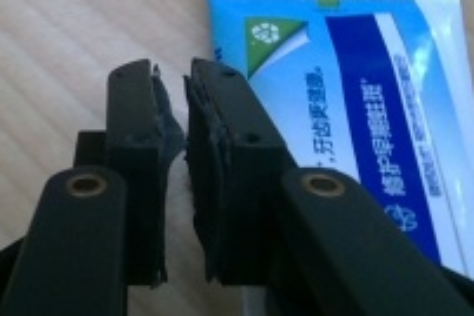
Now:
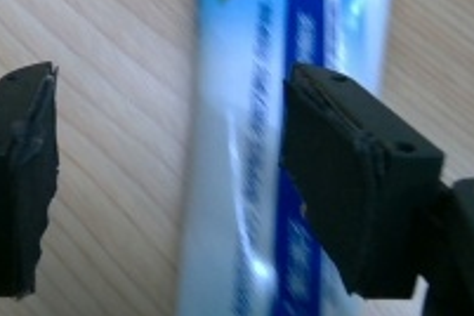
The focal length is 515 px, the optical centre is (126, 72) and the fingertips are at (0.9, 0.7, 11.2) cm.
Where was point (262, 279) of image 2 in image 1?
out of view
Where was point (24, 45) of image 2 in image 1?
[50, 123]
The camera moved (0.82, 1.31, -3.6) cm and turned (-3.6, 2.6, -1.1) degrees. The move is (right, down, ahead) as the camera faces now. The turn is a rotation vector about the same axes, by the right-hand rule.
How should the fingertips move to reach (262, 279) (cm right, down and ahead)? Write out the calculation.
Match in image 1: out of view, so can't triangulate
Depth by eye ≈ 13.5 cm
Right of the camera = (x − centre x) × depth ÷ focal length = (262 − 126) × 13.5 ÷ 515 = 3.6 cm
Down from the camera = (y − centre y) × depth ÷ focal length = (279 − 72) × 13.5 ÷ 515 = 5.4 cm
Offset = (right, down, depth) − fingertips = (3.6, 5.4, 13.5) − (0.9, 0.7, 11.2) = (2.7, 4.7, 2.3) cm
Between the fingers? no
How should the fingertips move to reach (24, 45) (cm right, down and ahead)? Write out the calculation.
Match in image 1: (50, 123)
Lens distortion: small
With the camera's turn undone = (50, 123) rotated by (3.6, -2.6, 1.1) degrees = (26, 89)
Parallax in y = 89 − 45 = 44 px
Pixels from centre = 89 − 72 = 17 px
Depth = (focal length × move down − pixels from centre × move ahead) ÷ parallax = (515 × 1.31 − 17 × (-3.6)) ÷ 44 = (674.65 − (-61.2)) ÷ 44 = 735.85 ÷ 44 = 16.7 cm
Right of the camera = (x − centre x) × depth ÷ focal length = (24 − 126) × 16.7 ÷ 515 = -3.3 cm
Down from the camera = (y − centre y) × depth ÷ focal length = (45 − 72) × 16.7 ÷ 515 = -0.9 cm
Offset = (right, down, depth) − fingertips = (-3.3, -0.9, 16.7) − (0.9, 0.7, 11.2) = (-4.2, -1.6, 5.5) cm
Between the fingers? no
